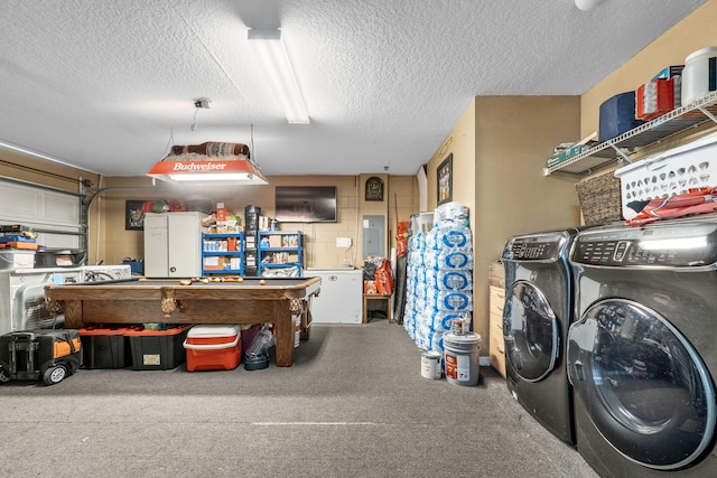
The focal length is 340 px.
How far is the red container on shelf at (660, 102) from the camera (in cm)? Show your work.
Endpoints: (635, 99), (680, 99)
True size ≈ 25.3 cm
Size in pixels = 680 - 635 = 45 px
Distance = focal length × true size / size in pixels = 340 × 25.3 / 45 = 191.2 cm
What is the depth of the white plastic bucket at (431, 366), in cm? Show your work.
Endpoints: (431, 350), (431, 379)
True size ≈ 24.2 cm
Size in pixels = 379 - 350 = 29 px
Distance = focal length × true size / size in pixels = 340 × 24.2 / 29 = 283.7 cm
